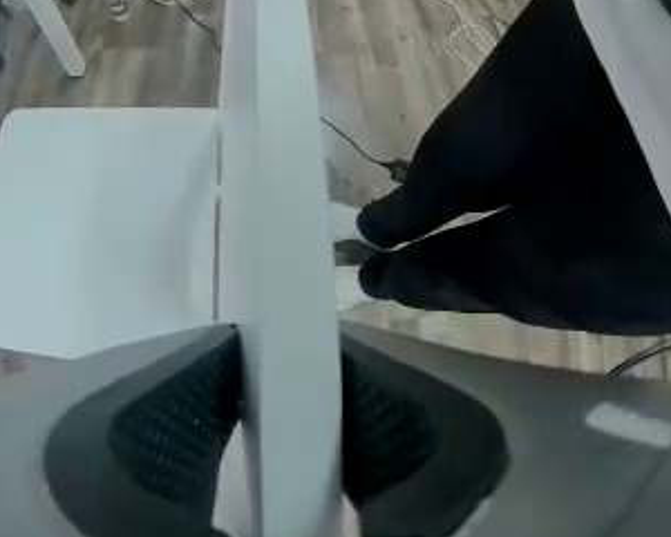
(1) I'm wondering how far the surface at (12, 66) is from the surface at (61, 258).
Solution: 1036mm.
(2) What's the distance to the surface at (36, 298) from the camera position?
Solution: 353mm.
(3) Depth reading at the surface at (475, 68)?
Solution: 1204mm.
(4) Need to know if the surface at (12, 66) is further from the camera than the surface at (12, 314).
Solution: Yes.
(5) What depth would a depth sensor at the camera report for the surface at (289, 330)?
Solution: 85mm.
